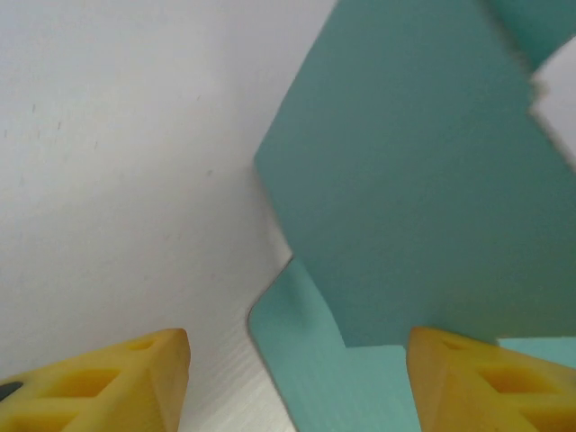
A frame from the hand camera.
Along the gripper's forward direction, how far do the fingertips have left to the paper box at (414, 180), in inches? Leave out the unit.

0.3

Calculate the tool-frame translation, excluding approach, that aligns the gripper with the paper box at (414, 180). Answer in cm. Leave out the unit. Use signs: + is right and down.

(2.7, -4.4)

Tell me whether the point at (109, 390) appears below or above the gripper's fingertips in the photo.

below

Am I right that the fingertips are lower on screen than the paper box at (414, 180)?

yes

